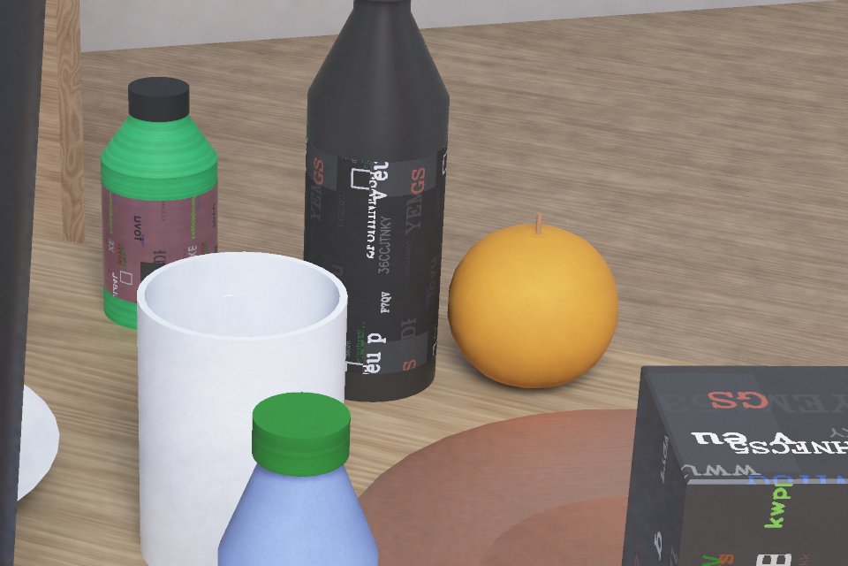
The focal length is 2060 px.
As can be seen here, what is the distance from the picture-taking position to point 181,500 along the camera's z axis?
81.0 cm

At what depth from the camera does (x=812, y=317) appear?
2966mm

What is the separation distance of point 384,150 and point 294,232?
7.362ft

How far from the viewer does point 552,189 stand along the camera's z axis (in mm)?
3370

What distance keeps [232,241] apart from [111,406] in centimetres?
216.3

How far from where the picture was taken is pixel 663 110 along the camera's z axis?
3.750 meters

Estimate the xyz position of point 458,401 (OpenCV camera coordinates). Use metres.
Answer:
(0.016, 0.056, 0.983)

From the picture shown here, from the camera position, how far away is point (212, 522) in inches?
31.85

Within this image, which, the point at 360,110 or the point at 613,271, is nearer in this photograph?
the point at 360,110

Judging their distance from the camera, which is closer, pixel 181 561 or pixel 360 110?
pixel 181 561

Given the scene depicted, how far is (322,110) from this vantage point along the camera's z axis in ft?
3.049

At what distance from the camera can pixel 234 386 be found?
0.783 metres

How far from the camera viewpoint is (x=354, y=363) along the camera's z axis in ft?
3.183

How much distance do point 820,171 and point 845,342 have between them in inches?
26.51

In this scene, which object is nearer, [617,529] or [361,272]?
[617,529]

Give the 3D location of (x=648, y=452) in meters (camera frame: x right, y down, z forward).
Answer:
(0.056, 0.042, 0.509)

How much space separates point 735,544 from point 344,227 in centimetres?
49.0
